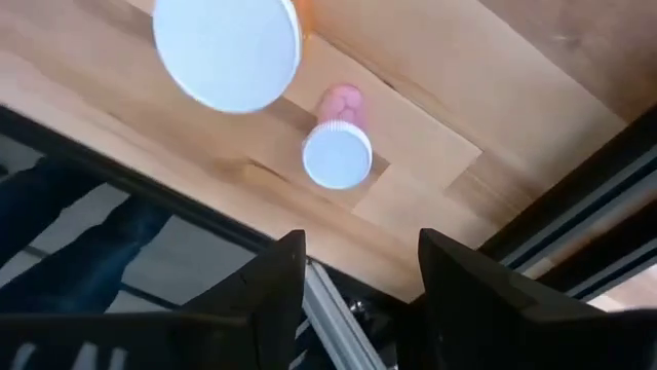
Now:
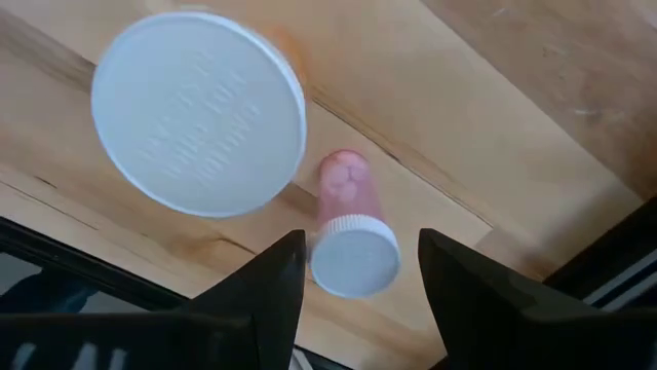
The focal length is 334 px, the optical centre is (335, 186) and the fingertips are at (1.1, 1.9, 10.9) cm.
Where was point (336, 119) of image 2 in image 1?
[340, 53]
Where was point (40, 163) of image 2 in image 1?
[111, 99]
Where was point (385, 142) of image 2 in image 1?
[382, 72]
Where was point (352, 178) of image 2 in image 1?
[348, 106]
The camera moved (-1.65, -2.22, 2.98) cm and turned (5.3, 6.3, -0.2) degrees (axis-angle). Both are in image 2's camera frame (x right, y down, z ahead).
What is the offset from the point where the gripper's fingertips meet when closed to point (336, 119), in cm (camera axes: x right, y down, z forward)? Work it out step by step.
Match in image 1: (340, 53)
Lens distortion: small
With the camera's turn undone = (340, 53) rotated by (-5.3, -6.3, 0.2) degrees = (304, 87)
Parallax in x = 304 - 336 = -32 px
Pixels from centre = 304 - 335 = -31 px
Depth = (focal length * move right - pixels from centre * move ahead) / parallax = (334 * (-1.65) - (-31) * 2.98) / (-32) = (-551.1 - (-92.38)) / (-32) = -458.72 / (-32) = 14.3 cm
Right of the camera = (x - centre x) * depth / focal length = (336 - 335) * 14.3 / 334 = 0.0 cm
Down from the camera = (y - centre y) * depth / focal length = (119 - 186) * 14.3 / 334 = -2.9 cm
From the fingertips = (right, down, depth) - fingertips = (0.0, -2.9, 14.3) - (1.1, 1.9, 10.9) = (-1.1, -4.8, 3.4) cm
Between the fingers? no
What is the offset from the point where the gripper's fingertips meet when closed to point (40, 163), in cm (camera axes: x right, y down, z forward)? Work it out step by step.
Match in image 1: (111, 99)
Lens distortion: small
With the camera's turn undone = (111, 99) rotated by (-5.3, -6.3, 0.2) degrees = (59, 125)
Parallax in y = 125 - 163 = -38 px
Pixels from centre = 125 - 186 = -61 px
Depth = (focal length * move down - pixels from centre * move ahead) / parallax = (334 * (-2.22) - (-61) * 2.98) / (-38) = (-741.48 - (-181.78)) / (-38) = -559.7 / (-38) = 14.7 cm
Right of the camera ≈ -13.2 cm
Down from the camera ≈ -1.0 cm
From the fingertips = (right, down, depth) - fingertips = (-13.2, -1.0, 14.7) - (1.1, 1.9, 10.9) = (-14.3, -2.9, 3.8) cm
Between the fingers? no
